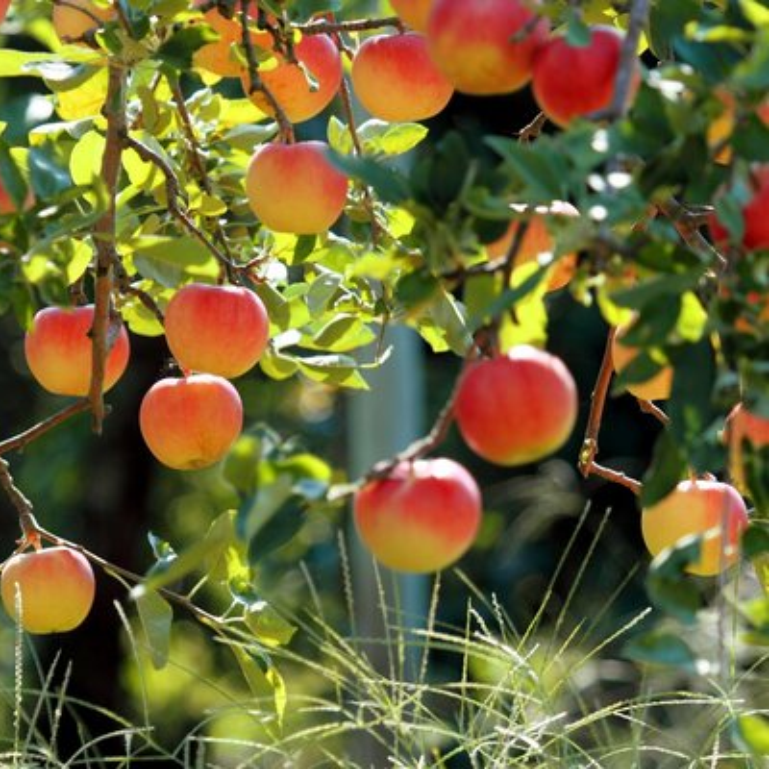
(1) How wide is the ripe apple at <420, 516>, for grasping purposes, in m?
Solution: 0.08
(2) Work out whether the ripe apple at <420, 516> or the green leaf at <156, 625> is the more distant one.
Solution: green leaf
